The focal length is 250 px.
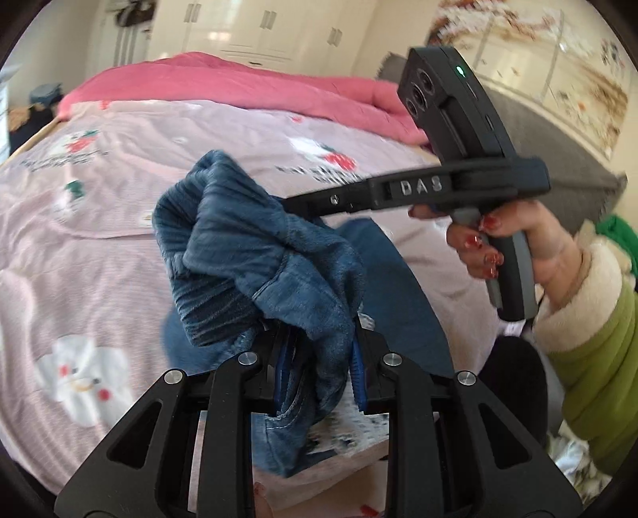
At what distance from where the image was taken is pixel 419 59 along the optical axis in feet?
0.34

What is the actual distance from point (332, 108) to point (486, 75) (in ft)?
4.80

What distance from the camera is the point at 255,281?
0.09 meters

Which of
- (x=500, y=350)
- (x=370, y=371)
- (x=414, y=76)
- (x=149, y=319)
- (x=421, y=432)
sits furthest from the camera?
(x=500, y=350)

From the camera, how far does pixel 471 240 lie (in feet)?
0.45

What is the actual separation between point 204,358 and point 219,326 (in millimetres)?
51

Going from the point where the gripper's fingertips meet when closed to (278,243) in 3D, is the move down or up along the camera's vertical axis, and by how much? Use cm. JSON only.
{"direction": "up", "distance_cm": 4.0}

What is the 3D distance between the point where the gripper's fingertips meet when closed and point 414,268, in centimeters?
20.5

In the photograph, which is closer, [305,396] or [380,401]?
[380,401]

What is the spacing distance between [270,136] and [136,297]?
44.3 cm

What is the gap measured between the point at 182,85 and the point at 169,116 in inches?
7.46

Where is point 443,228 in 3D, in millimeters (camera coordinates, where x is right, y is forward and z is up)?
(229, 408, 48)

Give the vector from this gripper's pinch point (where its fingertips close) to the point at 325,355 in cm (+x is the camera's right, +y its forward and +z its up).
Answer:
(0.3, -3.5, -0.7)

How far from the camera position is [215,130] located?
1.488 ft

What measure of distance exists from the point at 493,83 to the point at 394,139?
1142 millimetres

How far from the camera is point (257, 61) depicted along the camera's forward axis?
6.487ft

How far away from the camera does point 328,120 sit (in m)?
0.75

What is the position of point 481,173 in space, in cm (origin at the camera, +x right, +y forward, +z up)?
(8.0, 9.7, 4.0)

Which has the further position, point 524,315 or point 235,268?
point 524,315

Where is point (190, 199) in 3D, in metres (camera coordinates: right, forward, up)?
(-0.061, 0.102, 0.026)

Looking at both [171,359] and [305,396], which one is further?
[171,359]

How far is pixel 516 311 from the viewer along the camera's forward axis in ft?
0.43

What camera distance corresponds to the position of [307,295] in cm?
9.1

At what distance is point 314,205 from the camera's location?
5.84 inches

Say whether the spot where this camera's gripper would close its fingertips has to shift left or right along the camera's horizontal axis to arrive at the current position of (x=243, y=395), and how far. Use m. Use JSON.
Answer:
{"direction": "left", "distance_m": 0.022}

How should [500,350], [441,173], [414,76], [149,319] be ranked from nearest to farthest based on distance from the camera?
1. [441,173]
2. [414,76]
3. [149,319]
4. [500,350]

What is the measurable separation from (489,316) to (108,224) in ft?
1.68
